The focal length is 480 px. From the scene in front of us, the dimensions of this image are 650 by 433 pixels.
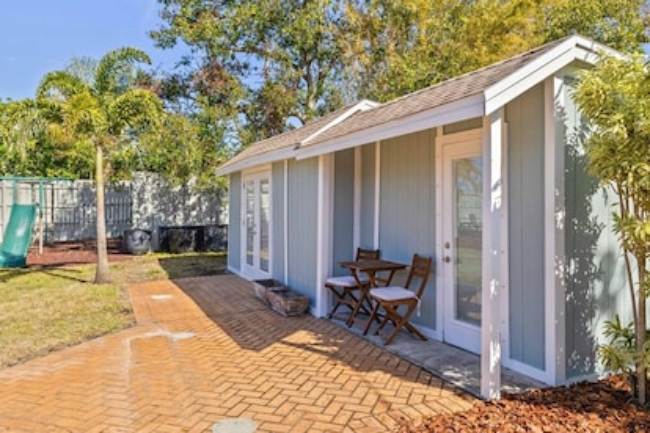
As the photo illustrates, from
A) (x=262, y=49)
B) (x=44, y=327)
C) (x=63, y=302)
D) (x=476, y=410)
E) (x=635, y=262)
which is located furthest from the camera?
(x=262, y=49)

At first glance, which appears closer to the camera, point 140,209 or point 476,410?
point 476,410

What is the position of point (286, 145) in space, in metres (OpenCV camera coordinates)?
(-0.67, -1.27, 8.40)

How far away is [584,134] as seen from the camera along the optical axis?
172 inches

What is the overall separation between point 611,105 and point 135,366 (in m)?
5.19

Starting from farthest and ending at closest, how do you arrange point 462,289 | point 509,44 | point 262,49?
point 262,49 > point 509,44 > point 462,289

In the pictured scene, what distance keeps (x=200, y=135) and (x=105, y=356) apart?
1255 centimetres

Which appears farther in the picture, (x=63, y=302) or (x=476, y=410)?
(x=63, y=302)

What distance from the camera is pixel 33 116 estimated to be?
9.94 m

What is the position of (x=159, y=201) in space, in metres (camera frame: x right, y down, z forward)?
(-6.59, -0.62, 19.28)

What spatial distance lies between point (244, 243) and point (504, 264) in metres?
7.74

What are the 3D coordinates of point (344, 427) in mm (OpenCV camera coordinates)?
(152, 1606, 3722)

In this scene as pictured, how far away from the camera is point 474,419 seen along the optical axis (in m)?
3.70

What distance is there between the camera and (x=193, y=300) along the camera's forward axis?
8864 millimetres

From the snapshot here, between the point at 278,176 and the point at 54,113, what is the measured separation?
4.98 meters

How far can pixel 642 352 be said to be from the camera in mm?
3621

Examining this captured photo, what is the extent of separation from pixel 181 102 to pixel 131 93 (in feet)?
28.1

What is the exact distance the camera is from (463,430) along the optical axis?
353 centimetres

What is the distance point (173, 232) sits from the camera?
16250mm

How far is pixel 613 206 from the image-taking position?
178 inches

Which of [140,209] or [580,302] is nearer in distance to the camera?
[580,302]

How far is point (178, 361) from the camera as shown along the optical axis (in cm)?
541

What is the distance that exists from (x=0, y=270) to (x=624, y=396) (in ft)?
43.3
